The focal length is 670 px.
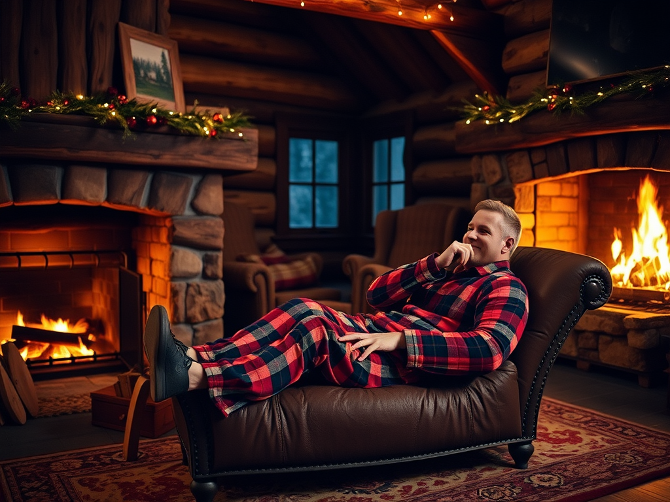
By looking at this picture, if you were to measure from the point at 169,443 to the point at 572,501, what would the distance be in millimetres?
1773

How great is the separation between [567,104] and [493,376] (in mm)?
2167

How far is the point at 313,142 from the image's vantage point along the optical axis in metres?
6.97

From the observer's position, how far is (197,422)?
7.66ft

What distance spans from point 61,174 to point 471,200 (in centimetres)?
293

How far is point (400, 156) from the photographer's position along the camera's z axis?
673 centimetres

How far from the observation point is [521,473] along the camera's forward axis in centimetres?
273

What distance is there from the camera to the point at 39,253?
4.24 meters

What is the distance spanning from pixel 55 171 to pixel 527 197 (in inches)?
125

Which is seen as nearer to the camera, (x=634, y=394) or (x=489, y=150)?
(x=634, y=394)

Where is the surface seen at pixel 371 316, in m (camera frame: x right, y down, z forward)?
(0.17, 0.30, 3.05)

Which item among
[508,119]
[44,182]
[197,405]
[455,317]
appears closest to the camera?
[197,405]

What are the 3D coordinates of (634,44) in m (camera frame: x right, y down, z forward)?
(1.79, -1.24, 3.99)

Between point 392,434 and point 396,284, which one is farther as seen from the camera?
point 396,284

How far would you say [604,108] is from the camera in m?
3.92

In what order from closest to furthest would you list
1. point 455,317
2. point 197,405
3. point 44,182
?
1. point 197,405
2. point 455,317
3. point 44,182

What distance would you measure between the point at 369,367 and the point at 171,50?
269 cm

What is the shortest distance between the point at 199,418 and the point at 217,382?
0.17m

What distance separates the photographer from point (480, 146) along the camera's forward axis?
489 cm

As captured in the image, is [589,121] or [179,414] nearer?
[179,414]

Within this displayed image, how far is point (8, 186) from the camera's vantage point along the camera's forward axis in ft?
11.6

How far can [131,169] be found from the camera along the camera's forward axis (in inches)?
152

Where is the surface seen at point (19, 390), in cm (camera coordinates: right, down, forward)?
(-165, 73, 349)
